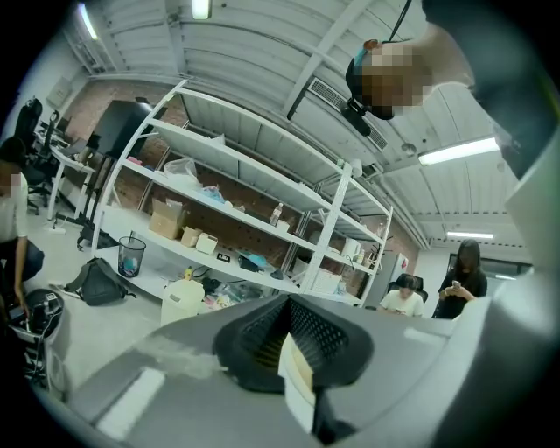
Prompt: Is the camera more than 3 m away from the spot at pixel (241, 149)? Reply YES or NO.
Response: NO.

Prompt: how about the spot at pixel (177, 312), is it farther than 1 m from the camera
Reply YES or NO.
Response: NO.

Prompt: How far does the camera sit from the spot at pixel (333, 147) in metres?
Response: 1.71 m from the camera.

